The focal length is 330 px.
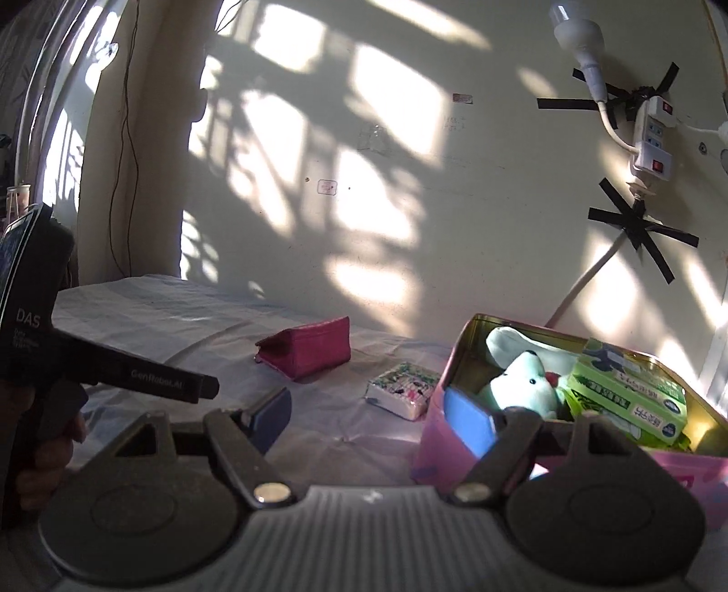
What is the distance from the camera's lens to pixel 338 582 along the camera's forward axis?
0.117 feet

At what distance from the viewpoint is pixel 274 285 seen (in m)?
0.586

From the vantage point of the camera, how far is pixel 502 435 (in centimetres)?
7.9

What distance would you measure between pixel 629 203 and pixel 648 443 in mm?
377

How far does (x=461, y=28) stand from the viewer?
0.388 meters

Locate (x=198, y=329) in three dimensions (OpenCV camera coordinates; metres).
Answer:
(-0.231, 0.021, 0.406)

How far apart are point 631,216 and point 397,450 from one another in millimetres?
474

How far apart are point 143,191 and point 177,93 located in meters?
0.244

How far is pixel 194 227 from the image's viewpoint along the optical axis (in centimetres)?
60.9

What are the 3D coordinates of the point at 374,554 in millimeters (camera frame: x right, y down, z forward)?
(0, 36, 41)

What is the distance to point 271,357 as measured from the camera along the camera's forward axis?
1.143 ft

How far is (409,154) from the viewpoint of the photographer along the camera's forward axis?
1.544ft

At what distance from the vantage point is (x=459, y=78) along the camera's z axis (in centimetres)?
41.7

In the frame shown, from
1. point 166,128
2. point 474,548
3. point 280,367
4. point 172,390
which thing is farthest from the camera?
point 166,128

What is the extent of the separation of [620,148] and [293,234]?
56.0 cm

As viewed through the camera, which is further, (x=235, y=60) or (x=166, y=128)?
(x=166, y=128)

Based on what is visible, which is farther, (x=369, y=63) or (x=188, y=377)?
(x=369, y=63)
